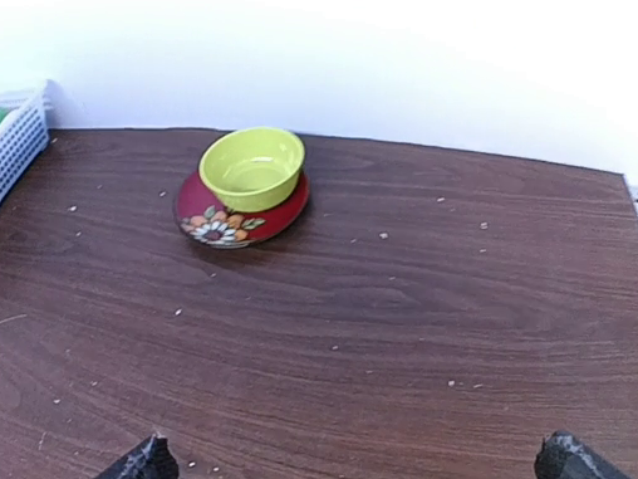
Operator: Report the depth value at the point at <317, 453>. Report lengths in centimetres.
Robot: 31.1 cm
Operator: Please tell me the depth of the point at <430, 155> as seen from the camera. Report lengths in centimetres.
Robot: 52.4 cm
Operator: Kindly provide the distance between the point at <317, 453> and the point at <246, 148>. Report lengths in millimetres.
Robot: 336 mm
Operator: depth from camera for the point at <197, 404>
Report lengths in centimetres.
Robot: 34.4 cm
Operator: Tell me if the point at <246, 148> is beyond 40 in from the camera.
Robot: No
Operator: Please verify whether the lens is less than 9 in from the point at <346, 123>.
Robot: No
